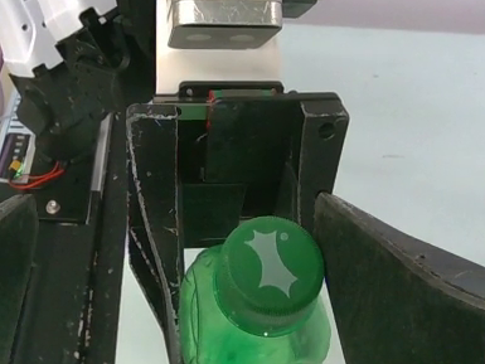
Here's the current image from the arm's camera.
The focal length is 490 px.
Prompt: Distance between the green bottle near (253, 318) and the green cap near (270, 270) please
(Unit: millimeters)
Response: around 15 mm

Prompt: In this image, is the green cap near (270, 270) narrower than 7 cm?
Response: yes

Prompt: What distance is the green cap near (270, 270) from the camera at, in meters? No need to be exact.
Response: around 0.14 m

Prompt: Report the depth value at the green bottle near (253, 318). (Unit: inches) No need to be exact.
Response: around 5 in

